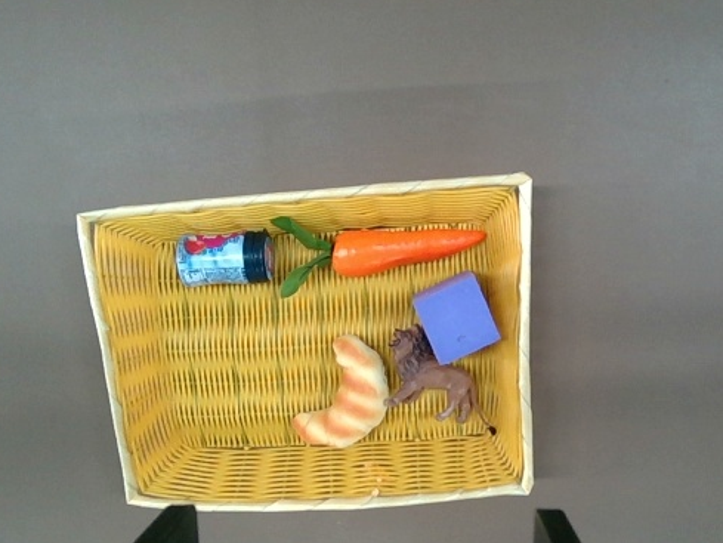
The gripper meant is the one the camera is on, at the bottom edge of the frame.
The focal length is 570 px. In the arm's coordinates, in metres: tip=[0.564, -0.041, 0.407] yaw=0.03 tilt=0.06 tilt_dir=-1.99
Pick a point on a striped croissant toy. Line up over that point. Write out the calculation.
Striped croissant toy: at (358, 407)
Going straight down, the gripper lands at: (405, 304)
Gap right in the picture ≈ -0.045 m
Gap up in the picture ≈ -0.093 m
Picture right, in the arm's axes = (cos(yaw), sin(yaw)) = (cos(0.03), sin(0.03)) = (1.000, 0.030)
Picture up, in the arm's axes = (-sin(yaw), cos(yaw)) = (-0.030, 1.000)
Move = gap right · picture right + gap up · picture up = -0.045 · (1.000, 0.030) + (-0.093) · (-0.030, 1.000) = (-0.042, -0.094) m
Target = tip + move = (0.564, -0.041) + (-0.042, -0.094) = (0.522, -0.135) m
Length of the move = √((-0.042)² + (-0.094)²) = 0.103 m
Lined up to begin with (within 0.02 m)? 0.103 ≥ 0.02, so no
